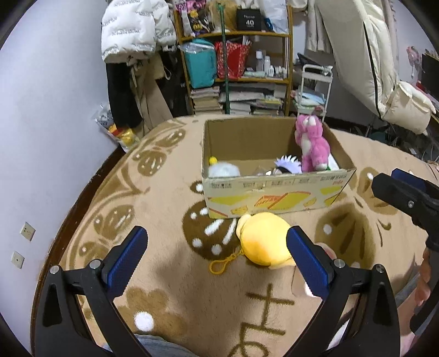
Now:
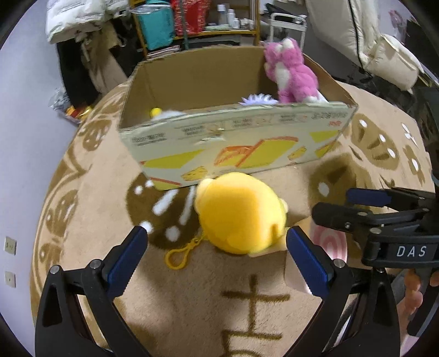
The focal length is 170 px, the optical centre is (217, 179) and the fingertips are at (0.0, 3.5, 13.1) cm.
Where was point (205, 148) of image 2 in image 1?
[251, 195]
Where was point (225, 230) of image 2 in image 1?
[256, 250]
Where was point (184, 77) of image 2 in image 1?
[236, 136]
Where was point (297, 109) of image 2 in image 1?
[310, 176]
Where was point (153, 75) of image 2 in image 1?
[213, 132]
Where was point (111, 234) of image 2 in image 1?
[166, 245]
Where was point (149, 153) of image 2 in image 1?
[216, 193]
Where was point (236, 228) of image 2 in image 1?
[263, 250]
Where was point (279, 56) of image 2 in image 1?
[305, 129]
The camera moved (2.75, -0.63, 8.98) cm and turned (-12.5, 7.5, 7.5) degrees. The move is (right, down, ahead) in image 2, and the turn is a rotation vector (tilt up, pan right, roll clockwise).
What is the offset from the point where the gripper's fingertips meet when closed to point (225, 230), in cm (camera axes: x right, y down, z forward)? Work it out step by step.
Same point in image 1: (256, 250)
Lens distortion: too large to triangulate
Depth ≈ 15.3 cm
Right of the camera ≈ 0.8 cm
Down from the camera ≈ 4.8 cm
Offset = (right, down, depth) - fingertips = (0.8, 4.8, 15.3) - (0.0, 3.5, 13.1) = (0.8, 1.3, 2.2) cm
Would closing now pinch that exact spot? no
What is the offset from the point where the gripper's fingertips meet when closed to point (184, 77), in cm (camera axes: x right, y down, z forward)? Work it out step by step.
Same point in image 1: (236, 136)
Lens distortion: too large to triangulate
Depth ≈ 21.0 cm
Right of the camera ≈ -4.7 cm
Down from the camera ≈ -14.8 cm
Offset = (right, down, depth) - fingertips = (-4.7, -14.8, 21.0) - (0.0, 3.5, 13.1) = (-4.7, -18.3, 7.9) cm
Would closing now pinch that exact spot? no
